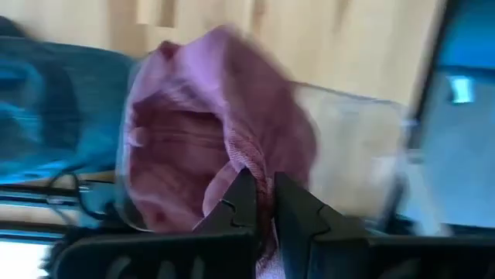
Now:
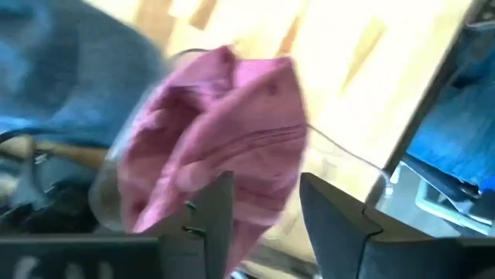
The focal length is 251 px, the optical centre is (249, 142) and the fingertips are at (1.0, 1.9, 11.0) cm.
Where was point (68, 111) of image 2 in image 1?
[87, 144]
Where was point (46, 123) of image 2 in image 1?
[75, 159]
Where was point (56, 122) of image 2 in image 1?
[82, 155]
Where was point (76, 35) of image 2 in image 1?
[66, 78]
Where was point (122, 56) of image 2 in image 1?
[111, 80]
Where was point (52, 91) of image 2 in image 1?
[66, 132]
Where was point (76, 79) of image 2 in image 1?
[80, 115]
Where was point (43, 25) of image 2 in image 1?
[37, 81]
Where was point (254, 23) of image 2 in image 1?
out of view
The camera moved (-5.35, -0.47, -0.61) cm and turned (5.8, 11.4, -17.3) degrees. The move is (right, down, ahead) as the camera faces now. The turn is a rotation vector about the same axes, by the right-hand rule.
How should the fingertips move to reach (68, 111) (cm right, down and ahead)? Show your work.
Same point in image 1: (87, 144)
Lens distortion: small
Corrected for the turn = (87, 144) rotated by (-5.8, -11.4, 17.3) degrees = (11, 107)
Shift in x = 11 − 68 = -57 px
Pixels from centre = 11 − 249 = -238 px
Depth = (focal length × move right − pixels from centre × move ahead) / shift = (251 × (-5.35) − (-238) × (-0.61)) / (-57) = (-1342.85 − 145.18) / (-57) = -1488.03 / (-57) = 26.1 cm
Right of the camera ≈ -19.1 cm
Down from the camera ≈ -3.2 cm
Offset = (right, down, depth) − fingertips = (-19.1, -3.2, 26.1) − (1.0, 1.9, 11.0) = (-20.1, -5.1, 15.1) cm
Is that point where the fingertips would close? no
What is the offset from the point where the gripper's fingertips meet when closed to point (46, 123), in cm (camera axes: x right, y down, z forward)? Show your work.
Same point in image 1: (75, 159)
Lens distortion: small
Corrected for the turn = (75, 159) rotated by (-5.8, -11.4, 17.3) degrees = (-12, 119)
Shift in x = -12 − 46 = -58 px
Pixels from centre = -12 − 249 = -261 px
Depth = (focal length × move right − pixels from centre × move ahead) / shift = (251 × (-5.35) − (-261) × (-0.61)) / (-58) = (-1342.85 − 159.21) / (-58) = -1502.06 / (-58) = 25.9 cm
Right of the camera ≈ -21.2 cm
Down from the camera ≈ -1.9 cm
Offset = (right, down, depth) − fingertips = (-21.2, -1.9, 25.9) − (1.0, 1.9, 11.0) = (-22.2, -3.8, 14.9) cm
Is that point where the fingertips would close? no
